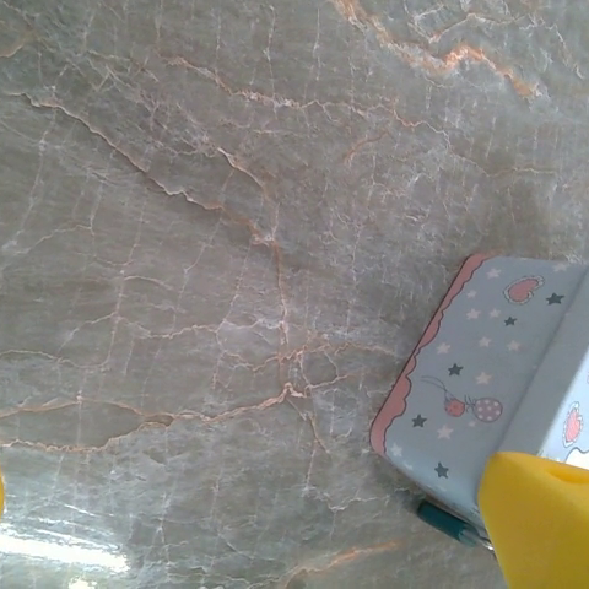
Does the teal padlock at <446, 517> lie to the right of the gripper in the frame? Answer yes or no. yes
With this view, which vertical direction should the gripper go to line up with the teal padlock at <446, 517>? down
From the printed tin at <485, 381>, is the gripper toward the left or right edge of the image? left
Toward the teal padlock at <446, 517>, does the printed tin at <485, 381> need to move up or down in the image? down
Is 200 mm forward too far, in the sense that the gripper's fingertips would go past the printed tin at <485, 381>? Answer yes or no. yes
